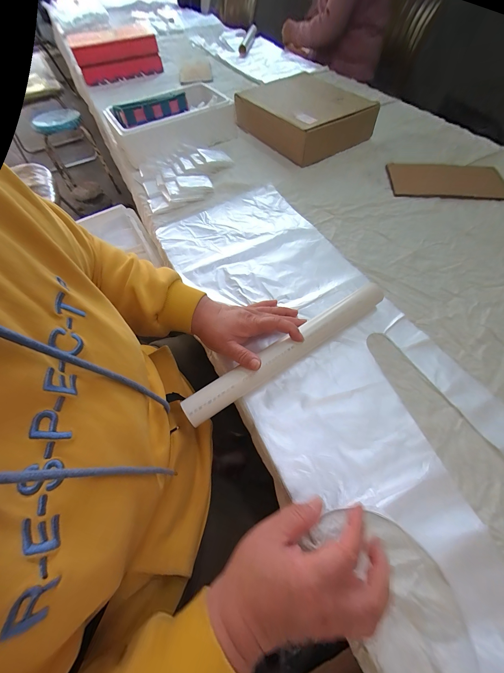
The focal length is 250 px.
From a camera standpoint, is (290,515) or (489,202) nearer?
(290,515)

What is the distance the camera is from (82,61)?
1.016 m

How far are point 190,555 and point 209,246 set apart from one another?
1.678ft

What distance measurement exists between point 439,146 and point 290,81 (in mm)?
481

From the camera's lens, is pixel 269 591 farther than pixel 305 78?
No

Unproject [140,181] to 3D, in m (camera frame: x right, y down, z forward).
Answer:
(-0.296, -0.413, 0.669)

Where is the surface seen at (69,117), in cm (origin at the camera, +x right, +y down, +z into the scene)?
(-93.5, -112.1, 128.8)

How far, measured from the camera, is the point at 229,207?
587 mm

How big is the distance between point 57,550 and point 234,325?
265 millimetres

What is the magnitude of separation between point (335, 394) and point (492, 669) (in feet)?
0.893

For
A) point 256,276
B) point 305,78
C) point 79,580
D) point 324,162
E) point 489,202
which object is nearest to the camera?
point 79,580

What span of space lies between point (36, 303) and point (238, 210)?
493mm

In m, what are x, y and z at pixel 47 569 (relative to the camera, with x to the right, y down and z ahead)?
(-0.112, 0.127, 0.137)

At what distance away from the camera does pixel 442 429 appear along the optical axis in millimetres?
332

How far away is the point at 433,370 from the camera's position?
0.373 metres

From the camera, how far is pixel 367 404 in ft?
1.152

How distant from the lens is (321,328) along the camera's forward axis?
0.374 meters

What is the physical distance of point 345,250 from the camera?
50.4 cm

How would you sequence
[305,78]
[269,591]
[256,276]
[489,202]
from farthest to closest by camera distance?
1. [305,78]
2. [489,202]
3. [256,276]
4. [269,591]

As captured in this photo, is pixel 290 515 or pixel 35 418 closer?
pixel 35 418

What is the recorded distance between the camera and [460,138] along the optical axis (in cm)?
65.8

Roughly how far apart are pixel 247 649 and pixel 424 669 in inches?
6.96

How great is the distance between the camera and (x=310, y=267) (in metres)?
0.487
